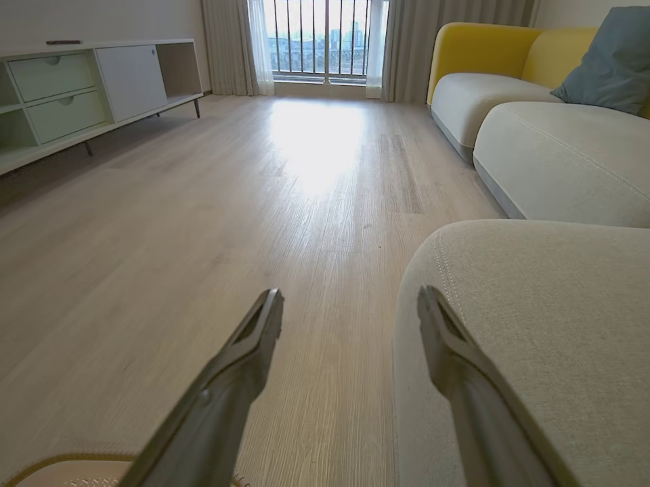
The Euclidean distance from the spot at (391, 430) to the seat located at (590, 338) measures 0.39m.
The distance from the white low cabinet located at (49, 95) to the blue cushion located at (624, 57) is 2.21m.
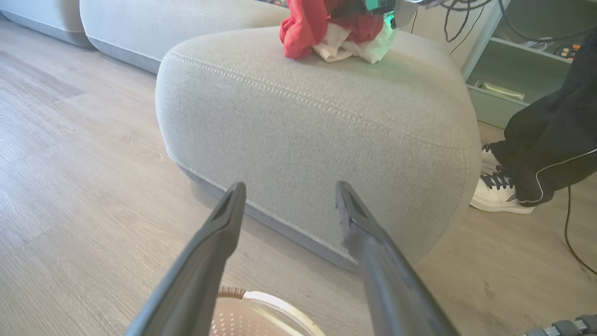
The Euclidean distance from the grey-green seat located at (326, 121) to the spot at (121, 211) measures 0.51m.
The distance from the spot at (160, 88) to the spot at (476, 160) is 0.51m.
